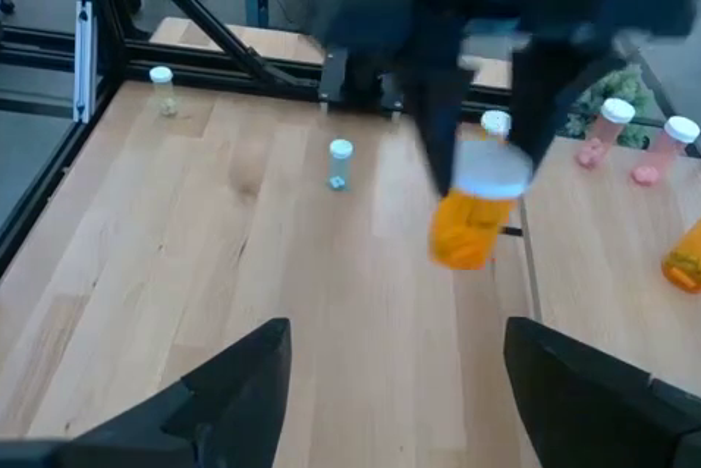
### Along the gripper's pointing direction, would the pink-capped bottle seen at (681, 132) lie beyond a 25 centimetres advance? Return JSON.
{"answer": true}

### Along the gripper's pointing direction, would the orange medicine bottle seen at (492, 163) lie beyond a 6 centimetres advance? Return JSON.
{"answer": true}

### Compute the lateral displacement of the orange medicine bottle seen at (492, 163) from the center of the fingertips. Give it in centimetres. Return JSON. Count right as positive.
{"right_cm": 6.0}

